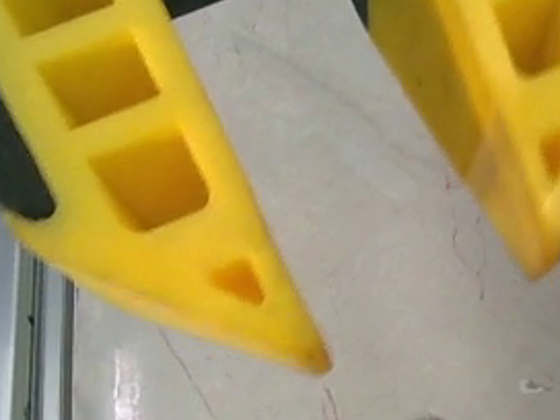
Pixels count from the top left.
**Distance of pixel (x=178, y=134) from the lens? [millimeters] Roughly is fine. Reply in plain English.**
Pixel (x=178, y=134) sits about 94 mm away.

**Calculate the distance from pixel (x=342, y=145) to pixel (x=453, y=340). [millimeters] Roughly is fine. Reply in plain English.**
98 mm or so.

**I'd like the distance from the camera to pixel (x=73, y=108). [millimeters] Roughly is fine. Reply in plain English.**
That's 98 mm.

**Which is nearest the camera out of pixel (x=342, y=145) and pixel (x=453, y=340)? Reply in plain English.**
That would be pixel (x=453, y=340).

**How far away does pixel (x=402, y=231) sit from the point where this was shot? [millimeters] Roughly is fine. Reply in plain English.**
The depth is 313 mm.

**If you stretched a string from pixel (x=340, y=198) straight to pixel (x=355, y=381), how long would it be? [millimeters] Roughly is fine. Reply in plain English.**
Best guess: 77 mm.

